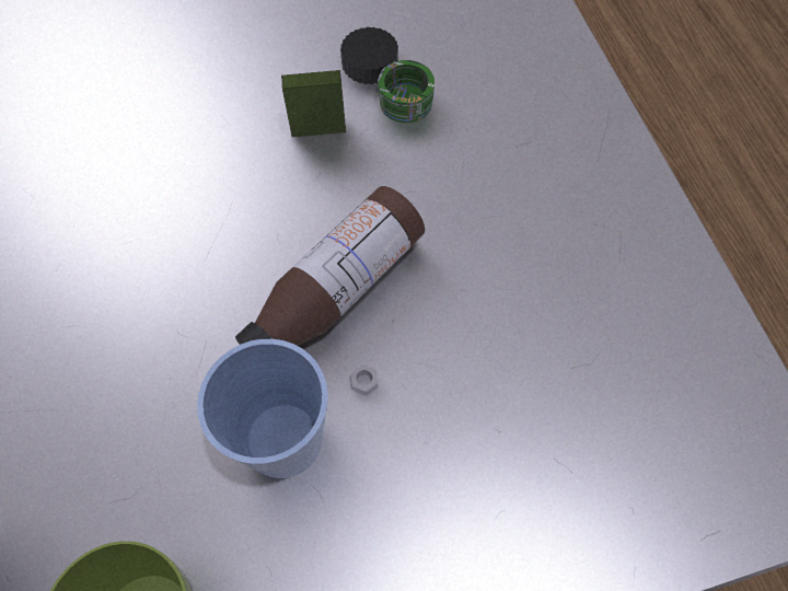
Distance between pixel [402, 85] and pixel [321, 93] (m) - 0.086 meters
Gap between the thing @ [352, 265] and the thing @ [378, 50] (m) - 0.121 meters
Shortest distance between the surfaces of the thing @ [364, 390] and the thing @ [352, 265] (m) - 0.031 meters
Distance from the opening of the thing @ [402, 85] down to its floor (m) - 0.021 meters
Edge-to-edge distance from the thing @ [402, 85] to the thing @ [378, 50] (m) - 0.006 meters
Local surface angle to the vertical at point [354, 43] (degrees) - 90°
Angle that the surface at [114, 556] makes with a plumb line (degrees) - 9°
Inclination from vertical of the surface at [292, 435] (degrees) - 90°
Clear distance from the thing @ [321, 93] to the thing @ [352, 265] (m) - 0.076 meters
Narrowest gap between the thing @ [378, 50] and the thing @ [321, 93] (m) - 0.038 meters
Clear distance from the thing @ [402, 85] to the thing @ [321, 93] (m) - 0.029 meters
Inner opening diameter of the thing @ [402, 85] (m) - 0.033 meters
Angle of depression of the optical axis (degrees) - 63°
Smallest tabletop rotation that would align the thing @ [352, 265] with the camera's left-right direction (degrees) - 49°
